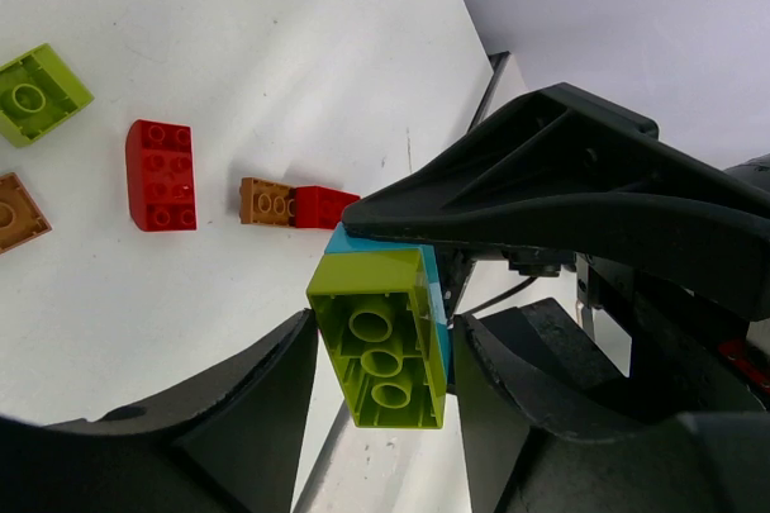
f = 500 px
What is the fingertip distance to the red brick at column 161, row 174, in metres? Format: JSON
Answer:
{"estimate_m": 0.204}
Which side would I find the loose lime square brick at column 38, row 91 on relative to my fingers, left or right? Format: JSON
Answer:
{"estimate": "left"}
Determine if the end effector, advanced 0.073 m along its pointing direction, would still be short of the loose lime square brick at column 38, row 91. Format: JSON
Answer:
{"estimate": true}
